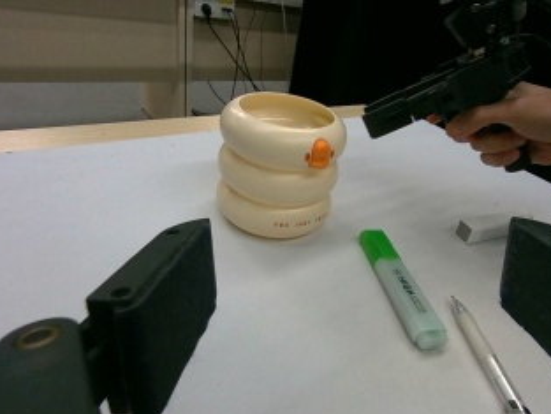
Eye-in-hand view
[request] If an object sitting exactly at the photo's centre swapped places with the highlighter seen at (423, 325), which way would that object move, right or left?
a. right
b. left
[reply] a. right
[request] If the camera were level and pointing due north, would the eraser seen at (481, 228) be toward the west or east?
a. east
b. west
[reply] a. east
